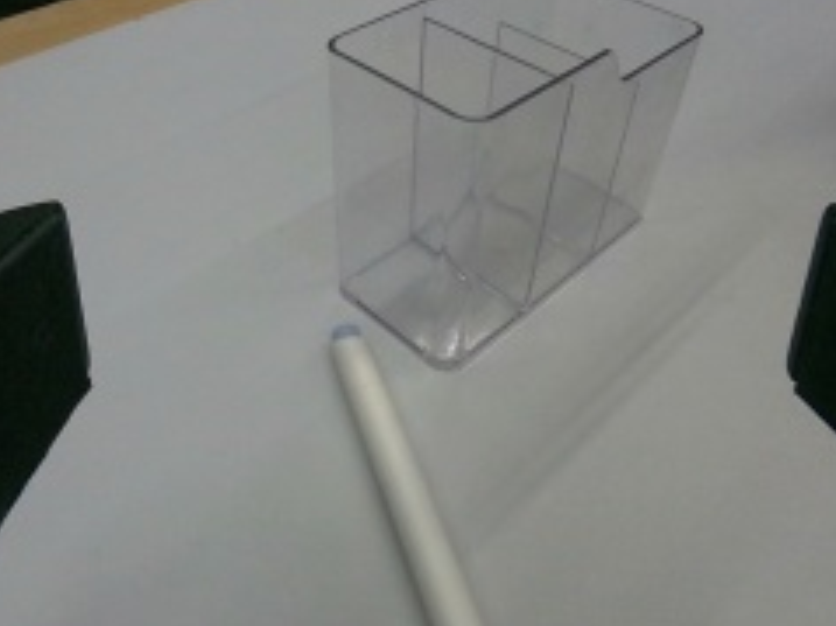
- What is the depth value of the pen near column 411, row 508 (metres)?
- Its depth is about 0.218 metres.
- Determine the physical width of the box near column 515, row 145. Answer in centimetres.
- About 14.6 centimetres, judging by the image.
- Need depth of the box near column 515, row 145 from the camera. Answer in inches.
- Its depth is about 8.4 inches.
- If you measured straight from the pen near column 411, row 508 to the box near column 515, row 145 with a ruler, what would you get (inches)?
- Approximately 4.3 inches.
